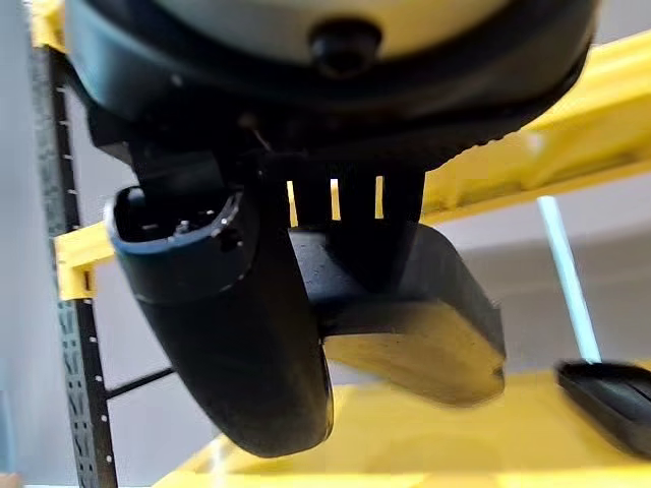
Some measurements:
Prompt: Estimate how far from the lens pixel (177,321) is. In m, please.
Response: Roughly 0.056 meters from the viewpoint.

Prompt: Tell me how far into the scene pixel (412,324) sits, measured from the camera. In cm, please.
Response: Its depth is about 8.4 centimeters.

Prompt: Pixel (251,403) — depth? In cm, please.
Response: That's 7.0 centimeters.

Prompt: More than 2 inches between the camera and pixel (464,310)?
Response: Yes

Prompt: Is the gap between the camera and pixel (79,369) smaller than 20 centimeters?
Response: No

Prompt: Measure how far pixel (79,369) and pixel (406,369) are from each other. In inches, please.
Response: They're about 22.7 inches apart.

